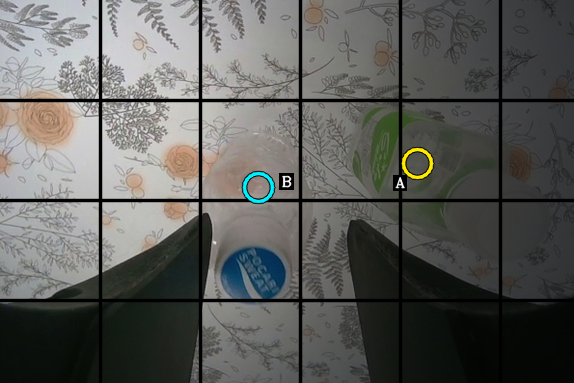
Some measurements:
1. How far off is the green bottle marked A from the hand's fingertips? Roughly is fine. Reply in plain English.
I'd put it at 0.08 metres.
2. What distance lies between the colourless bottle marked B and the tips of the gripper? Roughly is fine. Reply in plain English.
Estimated at 0.15 metres.
